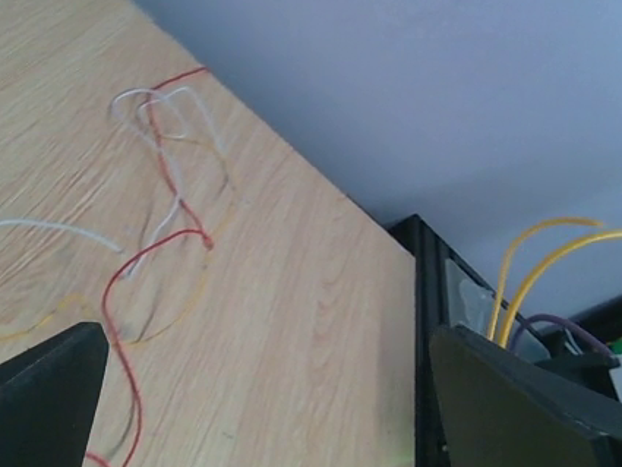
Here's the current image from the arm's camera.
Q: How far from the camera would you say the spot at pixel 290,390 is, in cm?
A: About 40.5 cm from the camera.
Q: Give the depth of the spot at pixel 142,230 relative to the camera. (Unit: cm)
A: Depth: 38.1 cm.
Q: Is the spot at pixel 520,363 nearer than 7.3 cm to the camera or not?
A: Nope
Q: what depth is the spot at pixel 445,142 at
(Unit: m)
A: 0.656 m from the camera.
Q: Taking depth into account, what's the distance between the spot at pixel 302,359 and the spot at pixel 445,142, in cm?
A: Roughly 33.5 cm.
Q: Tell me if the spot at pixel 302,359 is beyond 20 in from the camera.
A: Nope
